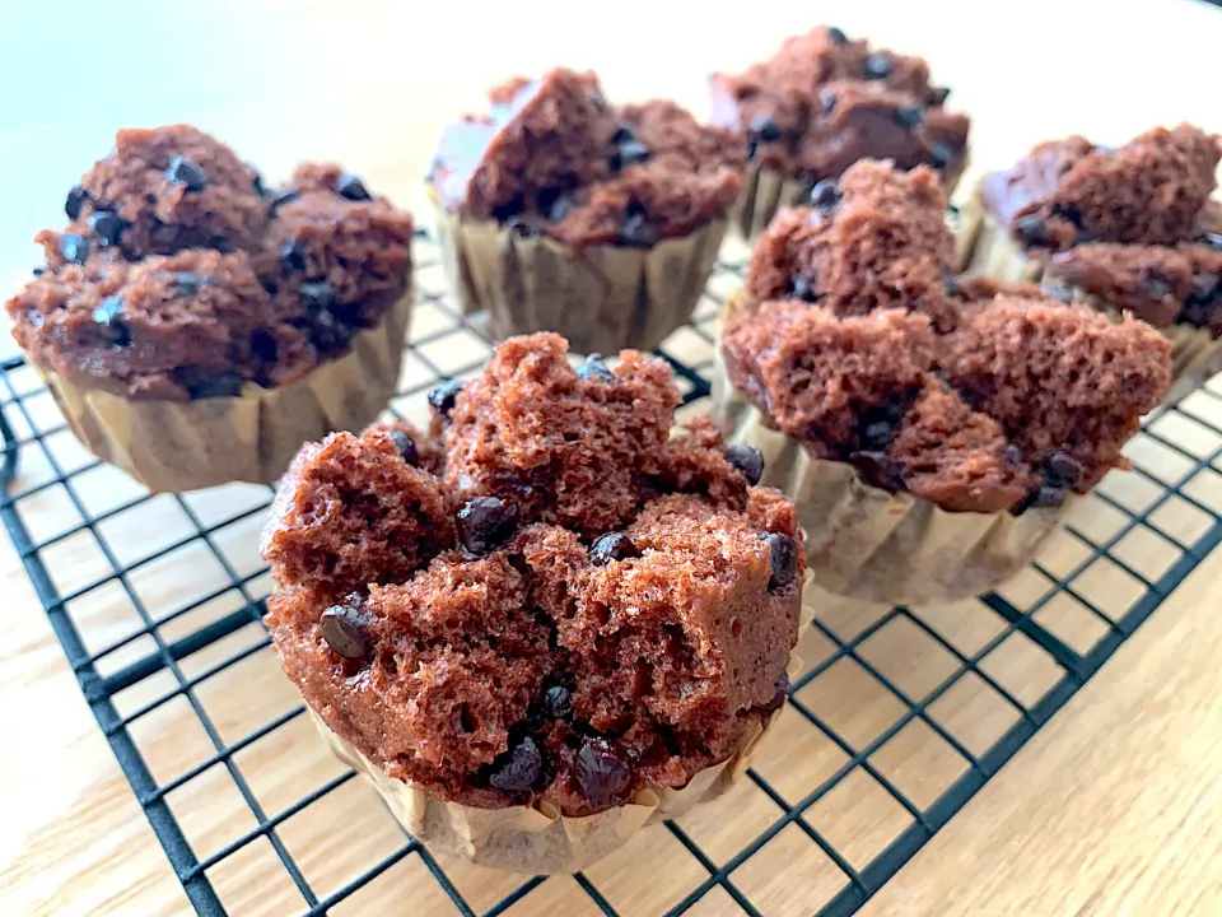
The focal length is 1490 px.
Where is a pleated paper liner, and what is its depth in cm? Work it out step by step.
Pixel: (542, 820)
Edge pixels: (405, 828), (741, 778)
Apparent size = sqrt((741 - 405)^2 + (828 - 778)^2) = 340 px
True size: about 4.4 cm
Distance = focal length * true size / apparent size = 1490 * 4.4 / 340 = 19.3 cm
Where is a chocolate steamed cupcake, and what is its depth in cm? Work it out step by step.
Pixel: (539, 605)
Edge pixels: (275, 594), (794, 620)
Apparent size = sqrt((794 - 275)^2 + (620 - 594)^2) = 520 px
True size: about 6.7 cm
Distance = focal length * true size / apparent size = 1490 * 6.7 / 520 = 19.2 cm
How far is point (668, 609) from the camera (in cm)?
18.3
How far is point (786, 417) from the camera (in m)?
0.23
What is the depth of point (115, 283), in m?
0.24
